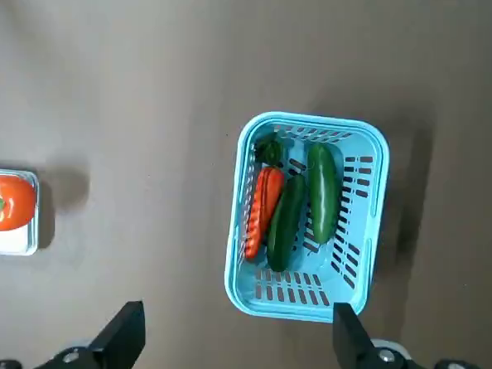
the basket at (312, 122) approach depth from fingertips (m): 0.278
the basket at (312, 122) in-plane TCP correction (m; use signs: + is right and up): 0.078, 0.115
